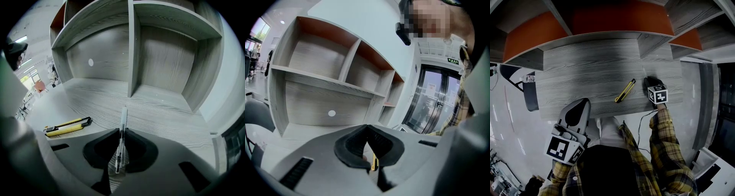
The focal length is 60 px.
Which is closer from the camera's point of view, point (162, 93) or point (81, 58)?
point (162, 93)

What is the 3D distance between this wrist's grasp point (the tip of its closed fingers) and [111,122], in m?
0.026

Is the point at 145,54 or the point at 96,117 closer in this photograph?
the point at 96,117

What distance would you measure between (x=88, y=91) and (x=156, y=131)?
279 mm

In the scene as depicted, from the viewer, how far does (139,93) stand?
212 millimetres

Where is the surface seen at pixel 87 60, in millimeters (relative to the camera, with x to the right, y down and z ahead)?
(-237, -264, 312)

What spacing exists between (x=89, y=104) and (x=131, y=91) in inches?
5.62

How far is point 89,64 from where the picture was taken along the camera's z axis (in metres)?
0.328

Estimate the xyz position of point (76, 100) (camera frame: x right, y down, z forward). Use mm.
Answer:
(-179, 4, 189)

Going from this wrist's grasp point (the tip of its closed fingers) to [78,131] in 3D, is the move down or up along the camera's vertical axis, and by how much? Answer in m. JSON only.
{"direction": "down", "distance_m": 0.020}

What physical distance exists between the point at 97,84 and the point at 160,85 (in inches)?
12.49

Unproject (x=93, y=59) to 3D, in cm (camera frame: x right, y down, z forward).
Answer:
(-18.2, -25.1, 29.3)

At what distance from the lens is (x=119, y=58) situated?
24.7 cm

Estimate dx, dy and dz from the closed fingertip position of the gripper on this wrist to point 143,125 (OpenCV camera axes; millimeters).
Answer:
(54, 4, 12)

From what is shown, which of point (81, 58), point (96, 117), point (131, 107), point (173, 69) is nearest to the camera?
point (96, 117)

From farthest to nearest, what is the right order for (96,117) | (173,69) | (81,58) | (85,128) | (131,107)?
(81,58) > (173,69) > (131,107) > (96,117) > (85,128)

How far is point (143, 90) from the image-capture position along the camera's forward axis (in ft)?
0.761

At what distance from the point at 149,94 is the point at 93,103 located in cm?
20.0

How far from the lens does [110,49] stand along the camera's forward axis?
0.231 m

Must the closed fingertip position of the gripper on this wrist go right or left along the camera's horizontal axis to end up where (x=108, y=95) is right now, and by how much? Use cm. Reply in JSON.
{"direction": "left", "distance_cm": 4.4}

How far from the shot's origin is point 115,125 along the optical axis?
4.71 inches

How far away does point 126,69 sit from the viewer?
0.888 feet

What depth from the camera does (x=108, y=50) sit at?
0.237 meters

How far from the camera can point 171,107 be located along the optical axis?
0.508ft

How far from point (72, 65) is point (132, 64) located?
588mm

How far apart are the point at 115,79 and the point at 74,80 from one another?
1.255 feet
